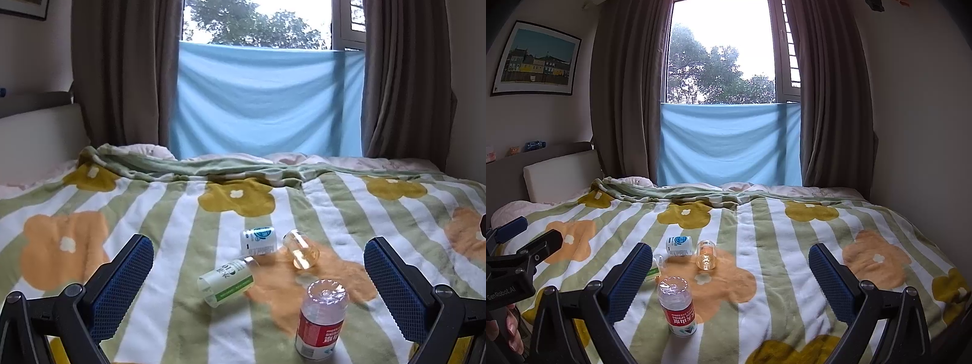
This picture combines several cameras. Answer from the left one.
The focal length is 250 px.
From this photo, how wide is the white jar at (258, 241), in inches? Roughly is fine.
3 in
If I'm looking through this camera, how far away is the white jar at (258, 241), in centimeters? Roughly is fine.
53 cm
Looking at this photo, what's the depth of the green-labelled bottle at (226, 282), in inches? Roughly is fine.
15 in
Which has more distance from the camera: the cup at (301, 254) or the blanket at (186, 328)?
the cup
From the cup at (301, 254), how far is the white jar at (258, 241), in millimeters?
97 mm
